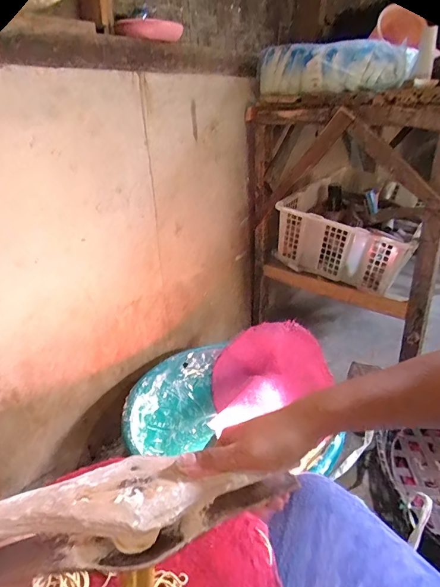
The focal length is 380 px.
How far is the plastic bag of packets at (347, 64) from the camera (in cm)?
81.9
